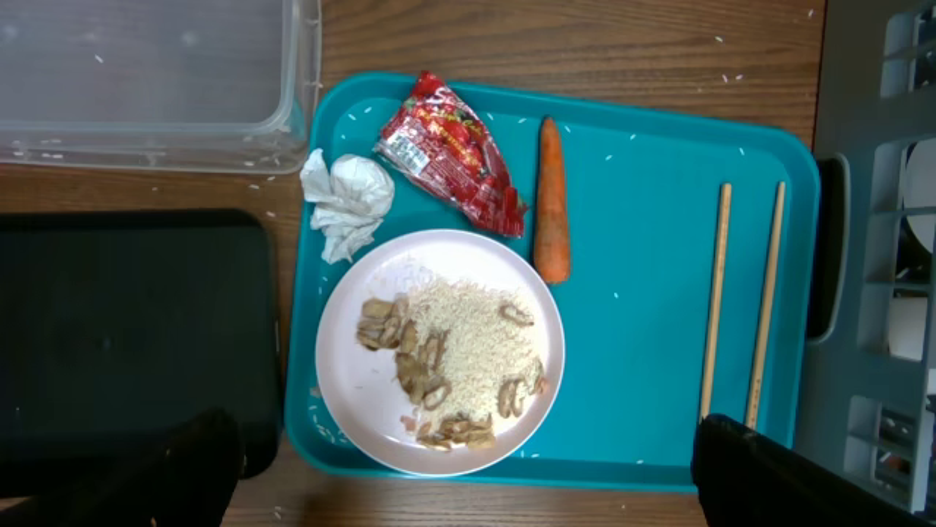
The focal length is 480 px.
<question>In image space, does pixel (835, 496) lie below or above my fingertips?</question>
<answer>below</answer>
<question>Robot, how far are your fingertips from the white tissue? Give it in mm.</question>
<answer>264mm</answer>
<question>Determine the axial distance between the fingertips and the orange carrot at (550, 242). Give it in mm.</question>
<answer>257mm</answer>
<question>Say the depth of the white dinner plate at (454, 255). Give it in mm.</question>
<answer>363mm</answer>
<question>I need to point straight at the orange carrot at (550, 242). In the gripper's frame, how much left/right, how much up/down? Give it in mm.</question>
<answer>right by 61mm; down by 69mm</answer>
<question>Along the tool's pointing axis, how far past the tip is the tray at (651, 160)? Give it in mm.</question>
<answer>317mm</answer>
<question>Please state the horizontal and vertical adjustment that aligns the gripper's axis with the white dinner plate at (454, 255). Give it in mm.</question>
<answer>left by 12mm; down by 81mm</answer>
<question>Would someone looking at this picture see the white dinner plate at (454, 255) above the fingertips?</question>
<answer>yes</answer>
